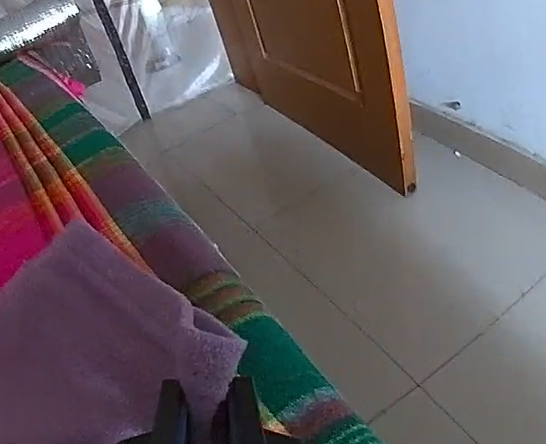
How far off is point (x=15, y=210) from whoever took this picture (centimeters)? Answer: Close to 25.0 centimeters.
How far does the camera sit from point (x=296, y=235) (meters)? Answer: Its depth is about 1.266 meters.
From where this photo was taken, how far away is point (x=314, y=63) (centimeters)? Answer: Close to 137.7 centimeters.
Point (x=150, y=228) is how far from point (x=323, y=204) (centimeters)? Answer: It's about 113.9 centimeters.
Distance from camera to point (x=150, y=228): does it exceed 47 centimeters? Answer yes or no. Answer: no
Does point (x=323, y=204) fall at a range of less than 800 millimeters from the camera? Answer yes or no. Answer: no
